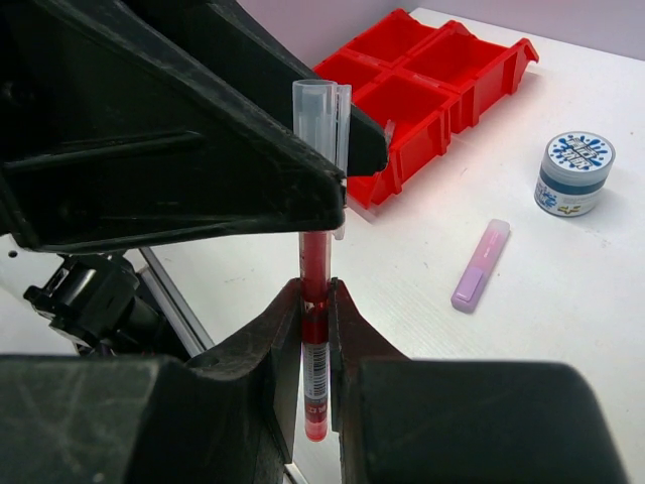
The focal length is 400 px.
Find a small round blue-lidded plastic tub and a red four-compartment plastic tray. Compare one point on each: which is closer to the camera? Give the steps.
Small round blue-lidded plastic tub: at (578, 156), depth ≈ 40.2 cm
Red four-compartment plastic tray: at (428, 80), depth ≈ 52.1 cm
Comparison: 40.2 < 52.1
Closer to the camera: small round blue-lidded plastic tub
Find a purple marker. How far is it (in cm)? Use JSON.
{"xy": [478, 272], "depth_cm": 41.4}
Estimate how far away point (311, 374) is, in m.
0.142
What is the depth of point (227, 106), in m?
0.084
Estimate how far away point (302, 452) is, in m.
0.365
